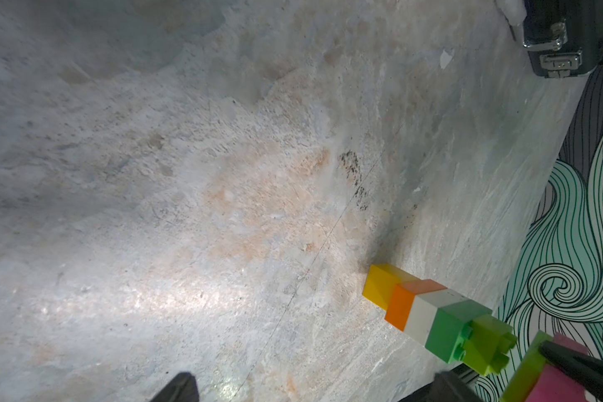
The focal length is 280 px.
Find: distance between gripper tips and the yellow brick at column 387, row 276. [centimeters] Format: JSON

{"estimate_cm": 18}

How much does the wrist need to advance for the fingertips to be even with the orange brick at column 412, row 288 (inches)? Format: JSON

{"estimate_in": 5}

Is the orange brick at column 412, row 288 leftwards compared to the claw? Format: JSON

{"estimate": false}

